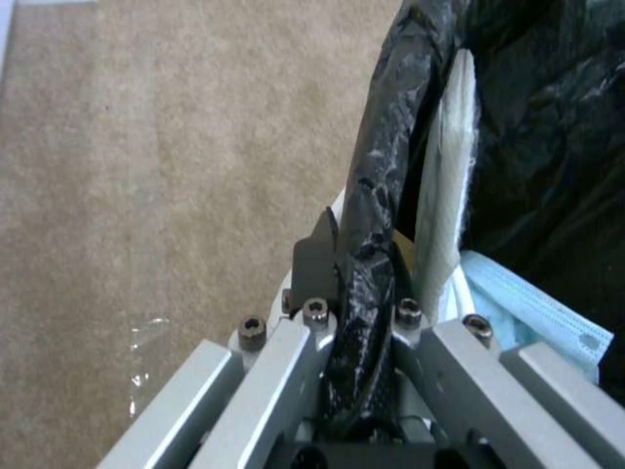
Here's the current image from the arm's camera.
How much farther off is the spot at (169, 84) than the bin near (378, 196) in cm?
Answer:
50.3
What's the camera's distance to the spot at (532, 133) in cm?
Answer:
17.1
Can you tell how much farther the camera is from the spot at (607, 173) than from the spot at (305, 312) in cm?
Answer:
6.7
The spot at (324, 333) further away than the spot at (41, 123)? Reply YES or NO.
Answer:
NO
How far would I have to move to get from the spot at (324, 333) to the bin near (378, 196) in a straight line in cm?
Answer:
4.0
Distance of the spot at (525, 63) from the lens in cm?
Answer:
15.8
